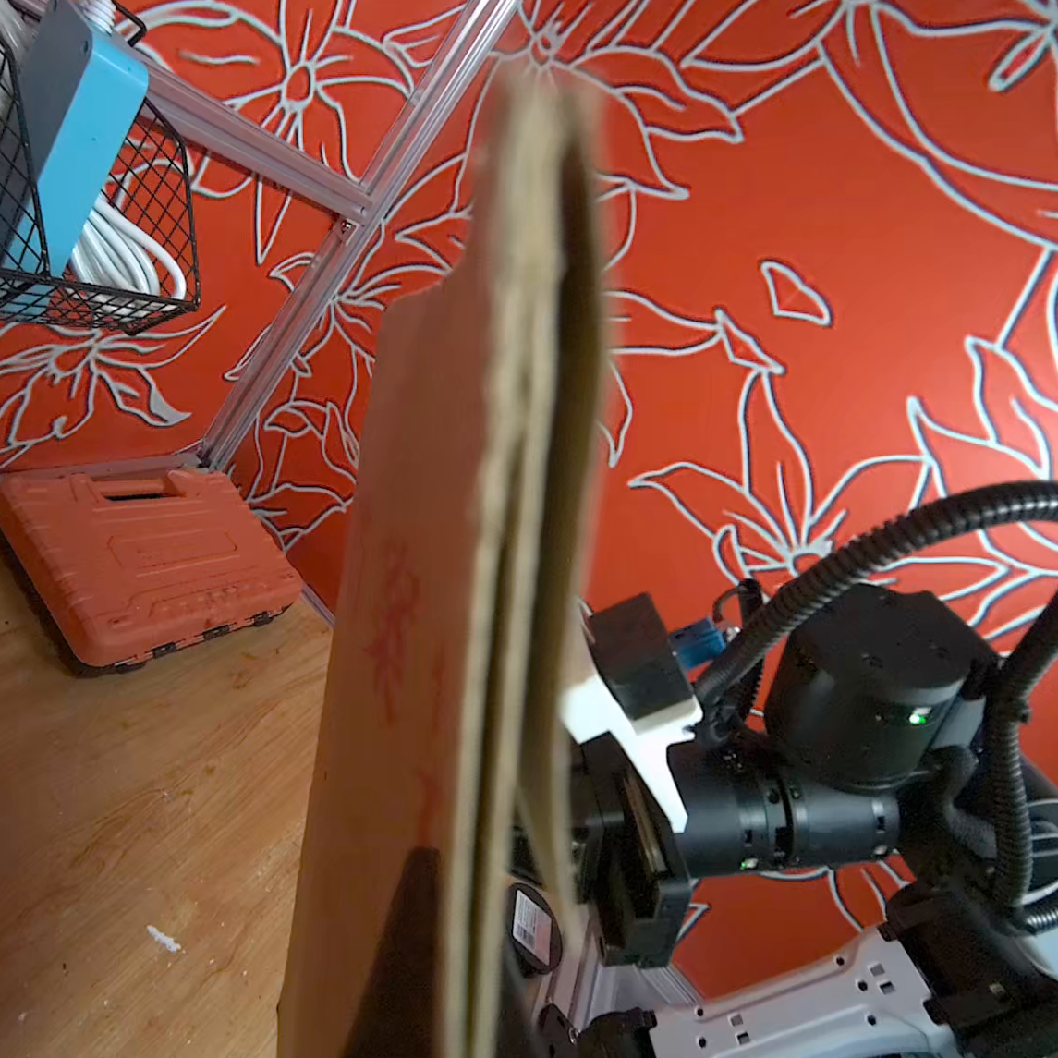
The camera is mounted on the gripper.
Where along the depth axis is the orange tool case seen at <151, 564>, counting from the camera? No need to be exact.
61cm
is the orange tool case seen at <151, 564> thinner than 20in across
Yes
